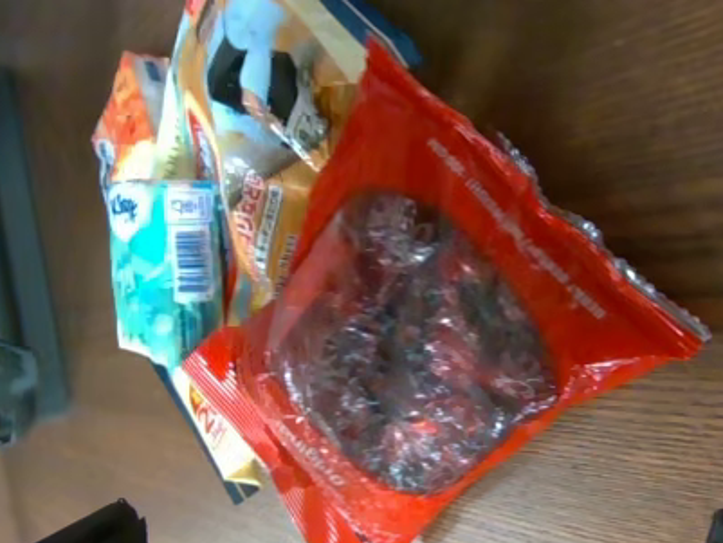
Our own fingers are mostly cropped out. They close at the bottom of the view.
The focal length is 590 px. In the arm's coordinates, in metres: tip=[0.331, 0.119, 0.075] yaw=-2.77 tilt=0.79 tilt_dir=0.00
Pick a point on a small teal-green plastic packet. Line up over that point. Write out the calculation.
Small teal-green plastic packet: pixel (164, 213)
Spot straight below the gripper: (642, 413)
Offset right in the image ≈ -0.170 m
Offset up in the image ≈ 0.053 m
Image right, in the arm's axes = (cos(yaw), sin(yaw)) = (cos(-2.77), sin(-2.77)) = (-0.932, -0.363)
Image up, in the arm's axes = (-sin(yaw), cos(yaw)) = (0.363, -0.932)
Move = offset right * image right + offset up * image up = -0.170 * (-0.932, -0.363) + 0.053 * (0.363, -0.932) = (0.178, 0.012) m
Goal = tip + move = (0.331, 0.119) + (0.178, 0.012) = (0.509, 0.131) m
Distance to move = sqrt(0.178^2 + 0.012^2) = 0.178 m
Lined up already (within 0.02 m)? 0.178 >= 0.02, so no
